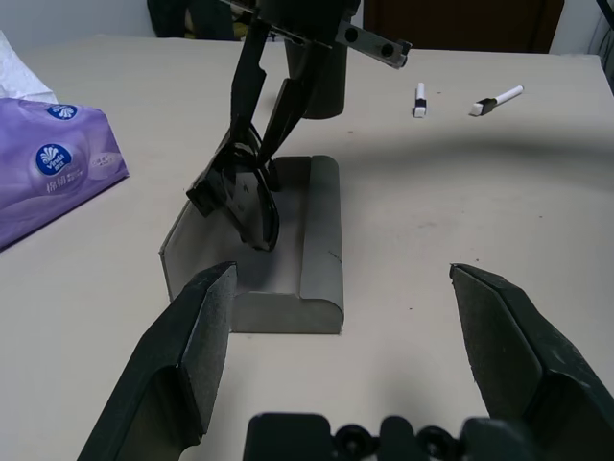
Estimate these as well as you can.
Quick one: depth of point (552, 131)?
370 millimetres
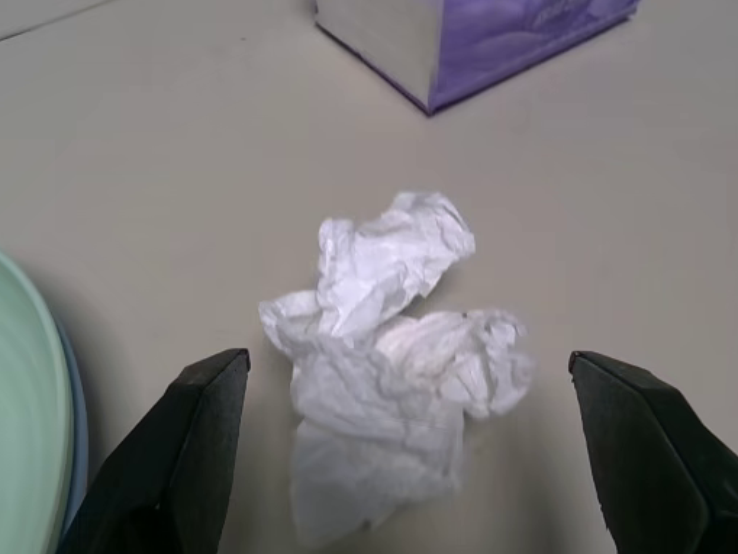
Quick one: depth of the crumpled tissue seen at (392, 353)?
136 millimetres
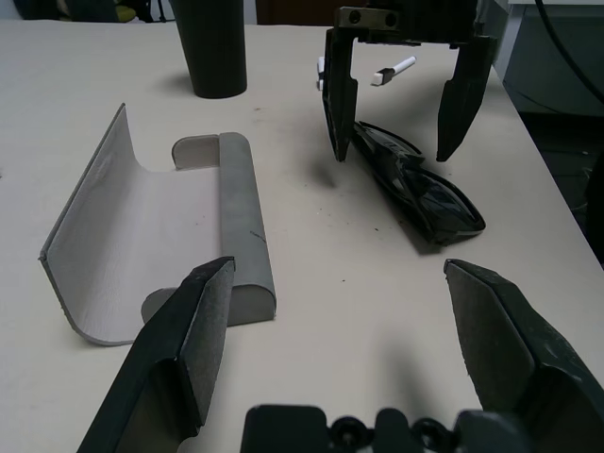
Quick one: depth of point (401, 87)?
413 millimetres
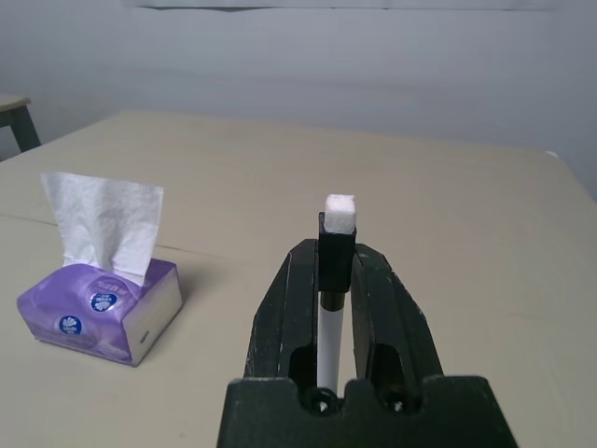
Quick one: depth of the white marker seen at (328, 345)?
152 millimetres
